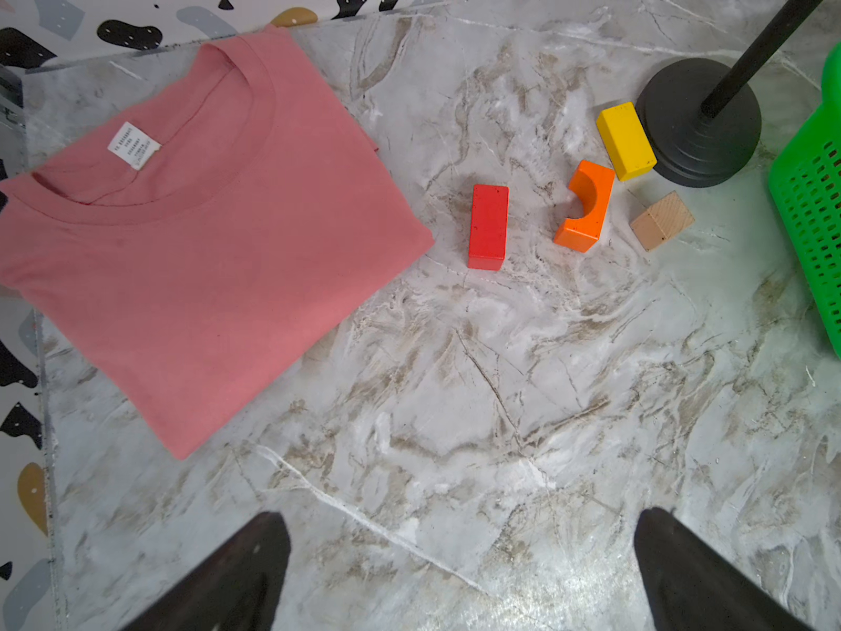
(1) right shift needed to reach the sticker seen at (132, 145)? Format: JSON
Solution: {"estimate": false}
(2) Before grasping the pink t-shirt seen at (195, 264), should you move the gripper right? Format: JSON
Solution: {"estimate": false}
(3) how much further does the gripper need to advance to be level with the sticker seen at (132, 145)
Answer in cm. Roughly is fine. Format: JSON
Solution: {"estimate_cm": 27}
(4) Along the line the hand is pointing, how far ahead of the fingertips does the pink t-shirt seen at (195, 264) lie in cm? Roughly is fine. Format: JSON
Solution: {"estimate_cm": 22}
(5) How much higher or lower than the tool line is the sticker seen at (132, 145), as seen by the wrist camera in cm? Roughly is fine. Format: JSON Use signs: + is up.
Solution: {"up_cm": 8}
